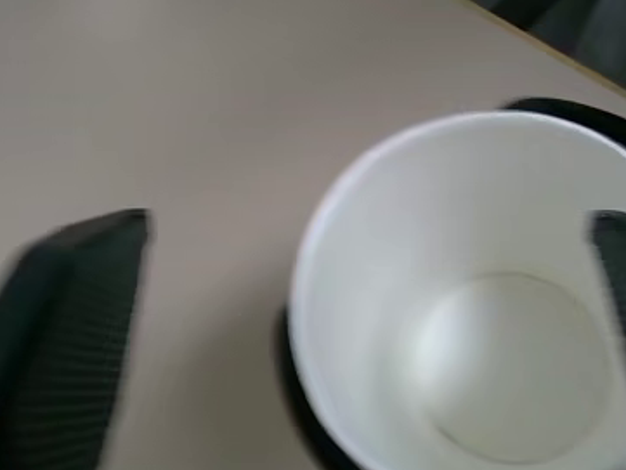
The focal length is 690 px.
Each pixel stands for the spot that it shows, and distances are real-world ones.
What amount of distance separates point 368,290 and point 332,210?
3.3 centimetres

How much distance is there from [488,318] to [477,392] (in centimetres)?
2.2

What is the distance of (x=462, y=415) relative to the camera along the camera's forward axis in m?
0.200

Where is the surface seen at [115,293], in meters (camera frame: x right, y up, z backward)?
(-0.026, -0.008, -0.089)

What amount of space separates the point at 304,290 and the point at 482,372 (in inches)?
3.19

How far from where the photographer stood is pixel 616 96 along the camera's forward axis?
0.257 metres

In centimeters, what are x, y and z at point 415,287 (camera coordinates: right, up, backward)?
(2.8, -1.4, -19.0)

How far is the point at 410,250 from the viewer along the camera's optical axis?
0.181 metres

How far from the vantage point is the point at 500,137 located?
0.150 meters

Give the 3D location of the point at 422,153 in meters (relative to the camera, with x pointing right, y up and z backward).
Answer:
(0.025, 0.019, -0.155)

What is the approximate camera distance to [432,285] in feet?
0.644

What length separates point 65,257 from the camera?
0.076m

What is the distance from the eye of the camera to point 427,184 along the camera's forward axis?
0.542ft

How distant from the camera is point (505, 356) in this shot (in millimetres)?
204

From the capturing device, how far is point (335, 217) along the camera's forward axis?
15.2 centimetres
